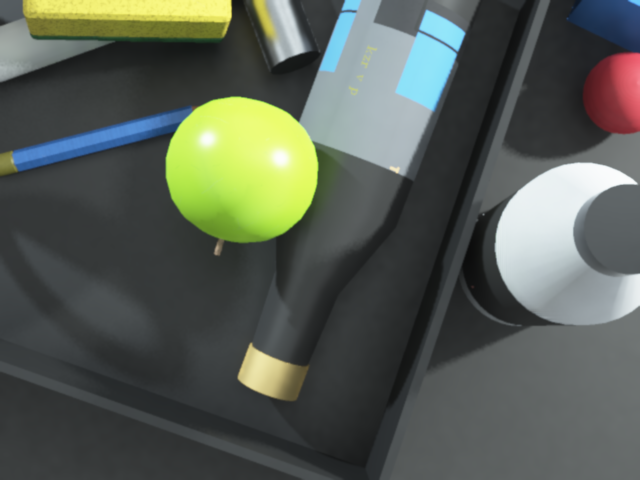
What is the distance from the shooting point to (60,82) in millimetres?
469

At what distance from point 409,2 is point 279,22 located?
0.244 ft

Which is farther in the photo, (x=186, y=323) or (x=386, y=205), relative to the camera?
(x=186, y=323)

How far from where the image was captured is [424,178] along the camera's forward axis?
1.527ft

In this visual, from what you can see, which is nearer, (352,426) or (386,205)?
(386,205)

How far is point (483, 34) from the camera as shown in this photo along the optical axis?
0.473 m

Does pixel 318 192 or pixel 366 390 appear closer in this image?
pixel 318 192

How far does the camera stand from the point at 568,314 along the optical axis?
34.2cm

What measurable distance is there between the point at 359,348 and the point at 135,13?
191 mm

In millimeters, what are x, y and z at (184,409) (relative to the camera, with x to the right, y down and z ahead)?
(-64, 80, 433)

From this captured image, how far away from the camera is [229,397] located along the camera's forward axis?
1.490 feet

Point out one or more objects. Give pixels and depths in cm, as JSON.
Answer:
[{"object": "ball", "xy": [614, 93], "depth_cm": 43.6}, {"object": "bottle", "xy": [558, 250], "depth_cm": 32.5}]

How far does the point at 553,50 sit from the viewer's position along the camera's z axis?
0.475 metres

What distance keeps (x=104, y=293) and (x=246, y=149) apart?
0.142 m

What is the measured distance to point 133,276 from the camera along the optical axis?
460 millimetres

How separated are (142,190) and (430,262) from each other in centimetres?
14.9

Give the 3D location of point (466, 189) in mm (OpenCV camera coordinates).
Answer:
(69, -24, 432)

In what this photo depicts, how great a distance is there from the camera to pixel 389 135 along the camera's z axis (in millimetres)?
404
